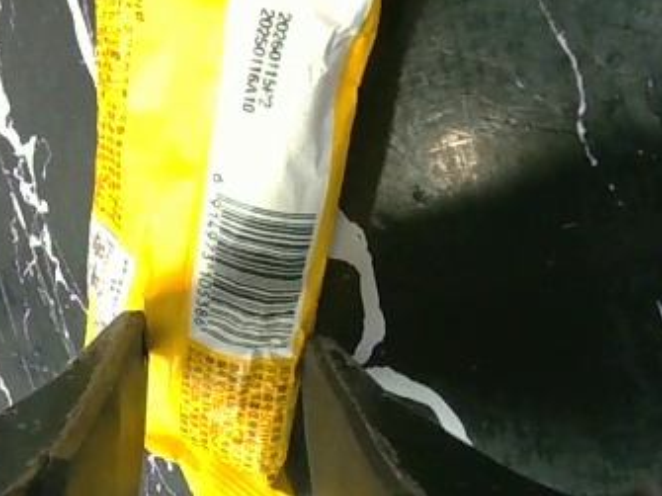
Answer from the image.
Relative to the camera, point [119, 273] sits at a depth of 14.9 cm.
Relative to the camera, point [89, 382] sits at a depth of 10.8 cm.
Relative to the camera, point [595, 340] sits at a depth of 12.5 cm.
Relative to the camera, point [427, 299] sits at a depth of 13.8 cm.
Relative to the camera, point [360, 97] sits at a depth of 13.4 cm.
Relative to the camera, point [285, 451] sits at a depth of 14.9 cm.
